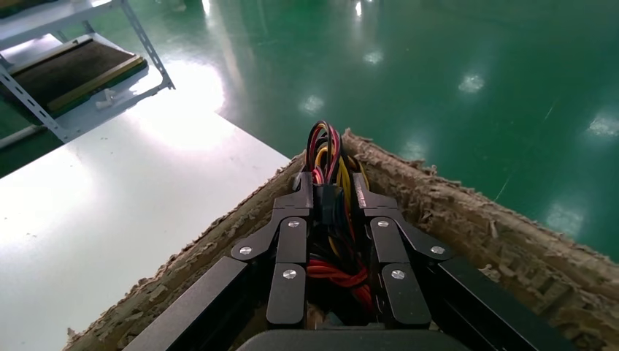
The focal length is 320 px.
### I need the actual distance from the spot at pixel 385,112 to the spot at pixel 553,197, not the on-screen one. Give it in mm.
859 mm

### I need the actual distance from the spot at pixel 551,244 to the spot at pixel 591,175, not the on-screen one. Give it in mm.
1536 mm

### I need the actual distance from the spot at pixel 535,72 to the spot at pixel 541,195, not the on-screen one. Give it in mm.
891 mm

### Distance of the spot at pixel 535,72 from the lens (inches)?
69.1 in

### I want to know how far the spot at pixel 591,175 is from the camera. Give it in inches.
50.5 in

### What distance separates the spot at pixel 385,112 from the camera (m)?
1.737 m

